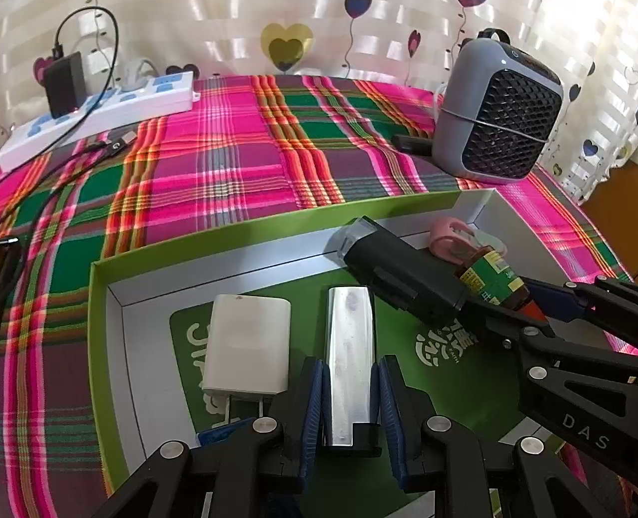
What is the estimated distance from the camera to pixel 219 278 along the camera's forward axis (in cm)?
14.5

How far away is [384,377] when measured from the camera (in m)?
0.10

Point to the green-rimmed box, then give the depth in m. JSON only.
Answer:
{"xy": [98, 307], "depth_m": 0.100}

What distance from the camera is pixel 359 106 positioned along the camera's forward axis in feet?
1.07

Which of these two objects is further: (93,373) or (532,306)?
(532,306)

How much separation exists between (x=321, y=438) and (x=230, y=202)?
146 mm

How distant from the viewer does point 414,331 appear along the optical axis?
14.4 centimetres

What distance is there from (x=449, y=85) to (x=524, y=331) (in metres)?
0.20

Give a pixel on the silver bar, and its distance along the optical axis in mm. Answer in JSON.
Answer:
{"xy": [347, 347], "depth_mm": 124}

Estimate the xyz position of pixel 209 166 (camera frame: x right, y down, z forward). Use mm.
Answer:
(-80, -68, 208)

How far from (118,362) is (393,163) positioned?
229 mm

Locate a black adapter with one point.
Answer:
[65,85]

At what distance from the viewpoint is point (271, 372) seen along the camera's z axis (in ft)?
0.34

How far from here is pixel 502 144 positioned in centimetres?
21.1

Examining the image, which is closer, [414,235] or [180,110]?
[414,235]

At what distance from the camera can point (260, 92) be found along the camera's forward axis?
0.32 meters

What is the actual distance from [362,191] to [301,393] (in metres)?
0.16

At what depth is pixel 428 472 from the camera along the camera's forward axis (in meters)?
0.06

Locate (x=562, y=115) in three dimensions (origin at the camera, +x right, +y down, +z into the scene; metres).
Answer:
(0.501, -0.324, 0.447)

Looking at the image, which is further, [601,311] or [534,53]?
[534,53]

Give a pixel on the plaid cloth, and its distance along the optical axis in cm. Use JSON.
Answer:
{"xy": [228, 157], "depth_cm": 21.8}
